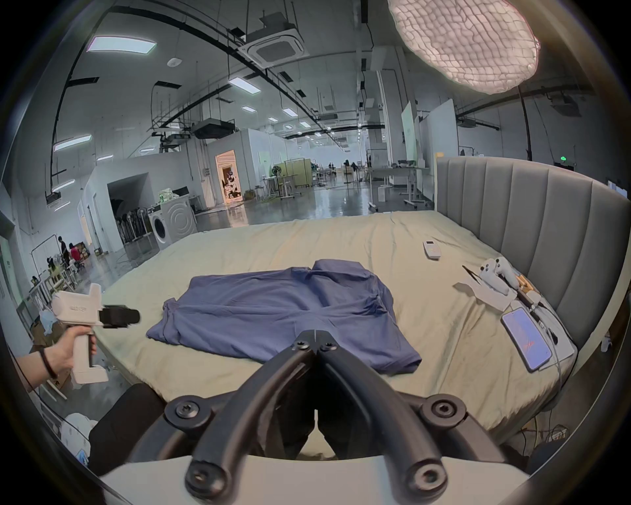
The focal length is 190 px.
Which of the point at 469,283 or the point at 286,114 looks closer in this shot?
the point at 469,283

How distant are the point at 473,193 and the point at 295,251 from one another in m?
0.82

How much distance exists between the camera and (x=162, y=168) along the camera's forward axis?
16.973ft

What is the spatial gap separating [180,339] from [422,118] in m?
4.95

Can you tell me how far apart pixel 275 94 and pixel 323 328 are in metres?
8.57

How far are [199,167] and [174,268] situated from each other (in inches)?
307.36

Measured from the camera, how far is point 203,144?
20.462 feet

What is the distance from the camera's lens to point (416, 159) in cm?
306.1

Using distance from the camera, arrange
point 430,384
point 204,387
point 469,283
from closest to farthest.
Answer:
point 430,384 < point 204,387 < point 469,283

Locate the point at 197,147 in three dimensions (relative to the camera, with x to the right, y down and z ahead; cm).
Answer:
(-498.4, -443.8, 599.6)

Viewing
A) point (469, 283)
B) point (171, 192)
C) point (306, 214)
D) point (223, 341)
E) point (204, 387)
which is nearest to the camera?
point (204, 387)

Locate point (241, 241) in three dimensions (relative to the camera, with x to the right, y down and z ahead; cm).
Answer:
(-40.8, -5.9, 96.9)

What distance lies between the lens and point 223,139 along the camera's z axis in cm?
621.3

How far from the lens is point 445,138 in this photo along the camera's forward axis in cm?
206.8

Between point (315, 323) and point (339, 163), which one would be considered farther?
point (339, 163)

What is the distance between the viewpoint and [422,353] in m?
0.27

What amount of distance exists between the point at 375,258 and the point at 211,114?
8733 millimetres

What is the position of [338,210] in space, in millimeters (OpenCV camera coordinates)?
(447, -817, 3517)

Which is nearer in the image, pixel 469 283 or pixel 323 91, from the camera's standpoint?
pixel 469 283

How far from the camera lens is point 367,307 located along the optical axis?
1.259 ft

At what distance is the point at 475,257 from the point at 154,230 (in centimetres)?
379.1

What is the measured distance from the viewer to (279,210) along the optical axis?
4298 mm

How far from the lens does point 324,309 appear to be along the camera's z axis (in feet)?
1.31
